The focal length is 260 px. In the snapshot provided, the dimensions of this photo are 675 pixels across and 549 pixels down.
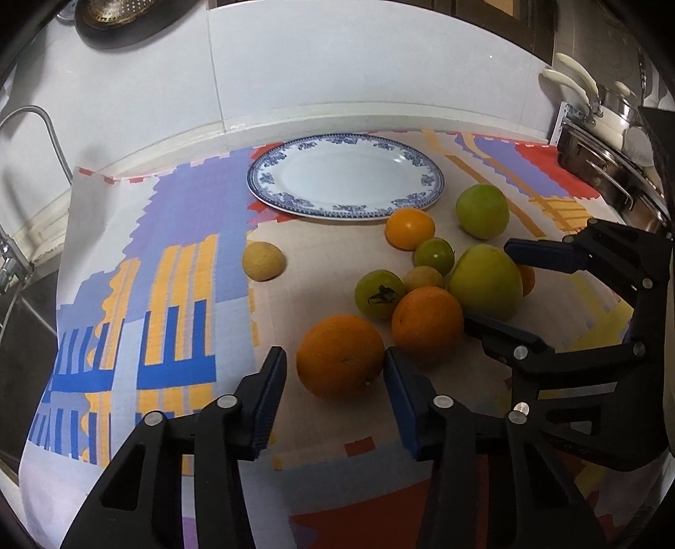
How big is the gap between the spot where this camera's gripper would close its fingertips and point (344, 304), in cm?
4.1

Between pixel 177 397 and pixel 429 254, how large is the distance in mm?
183

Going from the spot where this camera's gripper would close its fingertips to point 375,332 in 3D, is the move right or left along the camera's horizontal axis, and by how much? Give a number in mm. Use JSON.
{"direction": "right", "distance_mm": 19}

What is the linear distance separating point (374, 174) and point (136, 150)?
0.361 meters

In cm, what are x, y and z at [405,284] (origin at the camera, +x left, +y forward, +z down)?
(-4.3, 15.3, -0.2)

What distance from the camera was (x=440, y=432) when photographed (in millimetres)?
66

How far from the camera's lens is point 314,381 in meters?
0.106

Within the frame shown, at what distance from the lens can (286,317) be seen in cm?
15.9

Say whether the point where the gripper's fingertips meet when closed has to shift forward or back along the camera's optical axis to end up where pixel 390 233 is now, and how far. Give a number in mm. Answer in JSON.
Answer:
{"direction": "forward", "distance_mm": 55}

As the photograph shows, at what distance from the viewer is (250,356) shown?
142 millimetres

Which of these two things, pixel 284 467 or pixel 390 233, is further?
pixel 390 233

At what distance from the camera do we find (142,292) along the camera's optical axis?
173 millimetres

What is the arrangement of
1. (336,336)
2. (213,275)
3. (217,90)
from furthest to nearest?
(217,90) > (213,275) > (336,336)

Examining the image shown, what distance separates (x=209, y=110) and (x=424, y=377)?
400 mm

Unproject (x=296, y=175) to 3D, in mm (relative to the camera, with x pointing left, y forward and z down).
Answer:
(42, 269, -124)

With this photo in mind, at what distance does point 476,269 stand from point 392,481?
0.394 ft

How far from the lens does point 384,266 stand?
185mm

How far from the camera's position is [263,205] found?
23.9 cm

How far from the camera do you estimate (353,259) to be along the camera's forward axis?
18.9cm

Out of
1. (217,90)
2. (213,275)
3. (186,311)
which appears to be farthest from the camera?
(217,90)

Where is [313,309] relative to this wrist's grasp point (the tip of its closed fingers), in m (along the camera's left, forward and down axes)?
(0.013, 0.032, -0.021)

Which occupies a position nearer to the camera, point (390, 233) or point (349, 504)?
point (349, 504)

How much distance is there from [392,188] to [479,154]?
24.5 cm

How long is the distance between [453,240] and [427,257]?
0.060m

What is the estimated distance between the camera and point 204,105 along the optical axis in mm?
266

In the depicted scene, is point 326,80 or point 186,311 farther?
point 326,80

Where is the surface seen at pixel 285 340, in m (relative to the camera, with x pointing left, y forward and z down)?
(0.029, 0.149, 0.031)
